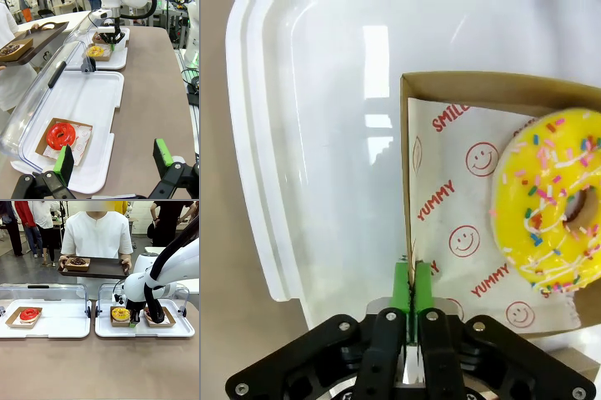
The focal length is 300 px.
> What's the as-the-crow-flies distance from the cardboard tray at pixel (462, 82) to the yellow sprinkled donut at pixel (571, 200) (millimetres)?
74 mm
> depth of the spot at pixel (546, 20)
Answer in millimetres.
123 mm
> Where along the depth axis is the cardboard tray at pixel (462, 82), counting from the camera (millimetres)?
125 mm
